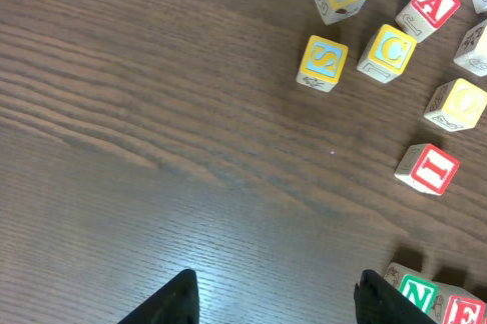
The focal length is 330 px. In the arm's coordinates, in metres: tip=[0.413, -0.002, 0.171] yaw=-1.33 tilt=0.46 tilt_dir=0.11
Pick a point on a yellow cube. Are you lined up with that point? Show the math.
Yellow cube: at (458, 103)
Going straight down, the gripper lands at: (260, 213)
Gap right in the image ≈ 0.150 m
Gap up in the image ≈ 0.089 m
Image right, in the arm's axes = (cos(yaw), sin(yaw)) = (cos(-1.33), sin(-1.33)) = (0.238, -0.971)
Image up, in the arm's axes = (-sin(yaw), cos(yaw)) = (0.971, 0.238)
Move = gap right · image right + gap up · image up = 0.150 · (0.238, -0.971) + 0.089 · (0.971, 0.238) = (0.122, -0.124) m
New position = tip + move = (0.413, -0.002) + (0.122, -0.124) = (0.535, -0.126) m
Distance to move = √(0.122² + (-0.124)²) = 0.174 m
Lined up (within 0.02 m)? 0.174 ≥ 0.02, so no
